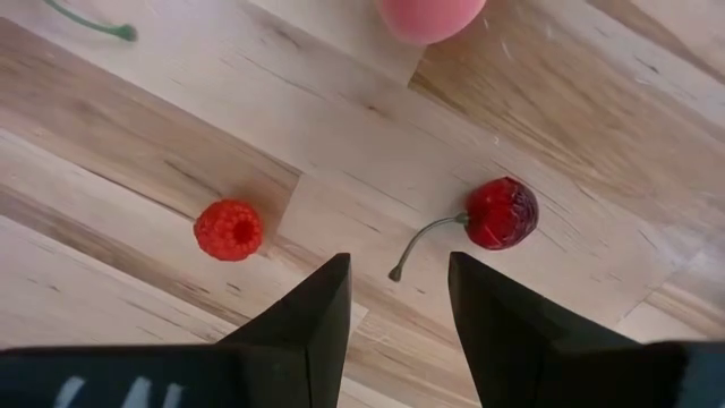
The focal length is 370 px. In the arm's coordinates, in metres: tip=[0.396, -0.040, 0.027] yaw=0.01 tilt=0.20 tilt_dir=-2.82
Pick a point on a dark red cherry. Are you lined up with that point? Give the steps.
Dark red cherry: at (499, 213)
Spot straight below the gripper: (414, 218)
Gap right in the picture ~ 0.027 m
Gap up in the picture ~ 0.011 m
Picture right, in the arm's axes = (cos(yaw), sin(yaw)) = (cos(0.01), sin(0.01)) = (1.000, 0.010)
Picture up, in the arm's axes = (-sin(yaw), cos(yaw)) = (-0.010, 1.000)
Move = gap right * picture right + gap up * picture up = 0.027 * (1.000, 0.010) + 0.011 * (-0.010, 1.000) = (0.027, 0.011) m
Target = tip + move = (0.396, -0.040) + (0.027, 0.011) = (0.423, -0.029) m
Distance to move = sqrt(0.027**2 + 0.011**2) = 0.029 m
Lined up (within 0.02 m)? 0.029 >= 0.02, so no
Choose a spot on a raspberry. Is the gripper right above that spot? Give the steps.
Raspberry: at (229, 230)
Spot straight below the gripper: (414, 218)
Gap right in the picture ~ -0.063 m
Gap up in the picture ~ 0.000 m
Picture right, in the arm's axes = (cos(yaw), sin(yaw)) = (cos(0.01), sin(0.01)) = (1.000, 0.010)
Picture up, in the arm's axes = (-sin(yaw), cos(yaw)) = (-0.010, 1.000)
Move = gap right * picture right + gap up * picture up = -0.063 * (1.000, 0.010) + 0.000 * (-0.010, 1.000) = (-0.063, -0.001) m
Target = tip + move = (0.396, -0.040) + (-0.063, -0.001) = (0.333, -0.041) m
Distance to move = sqrt((-0.063)**2 + (-0.001)**2) = 0.063 m
Lined up (within 0.02 m)? 0.063 >= 0.02, so no
